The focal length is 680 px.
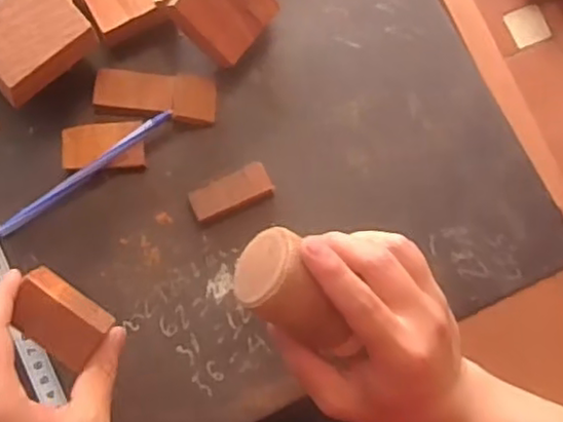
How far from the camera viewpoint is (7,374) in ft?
1.10

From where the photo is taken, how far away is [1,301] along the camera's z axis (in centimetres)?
35.4

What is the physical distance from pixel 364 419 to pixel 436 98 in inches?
8.75

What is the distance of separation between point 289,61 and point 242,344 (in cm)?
19.8

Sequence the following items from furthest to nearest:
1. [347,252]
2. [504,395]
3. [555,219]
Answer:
1. [555,219]
2. [504,395]
3. [347,252]

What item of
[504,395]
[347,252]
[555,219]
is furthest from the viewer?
[555,219]

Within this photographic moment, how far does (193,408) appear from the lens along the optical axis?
435 mm

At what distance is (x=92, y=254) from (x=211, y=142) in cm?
11.0

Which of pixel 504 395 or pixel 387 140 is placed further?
pixel 387 140

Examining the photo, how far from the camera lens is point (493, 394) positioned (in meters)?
0.43

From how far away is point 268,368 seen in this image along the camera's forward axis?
1.454ft

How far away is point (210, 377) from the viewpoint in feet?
1.44

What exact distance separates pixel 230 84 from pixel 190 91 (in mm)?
33

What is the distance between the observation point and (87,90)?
18.19 inches

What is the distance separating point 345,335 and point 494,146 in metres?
0.18

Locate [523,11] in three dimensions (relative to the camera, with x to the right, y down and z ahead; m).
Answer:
(0.491, -0.407, 1.426)

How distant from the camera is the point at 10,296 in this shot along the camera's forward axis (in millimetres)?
359

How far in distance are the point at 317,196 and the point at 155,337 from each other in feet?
0.47

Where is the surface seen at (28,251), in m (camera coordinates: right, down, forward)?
(-0.169, 0.027, 0.446)

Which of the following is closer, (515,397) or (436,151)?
(515,397)

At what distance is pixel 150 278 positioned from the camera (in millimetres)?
448

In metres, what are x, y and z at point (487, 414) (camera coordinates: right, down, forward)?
(0.122, 0.121, 0.422)
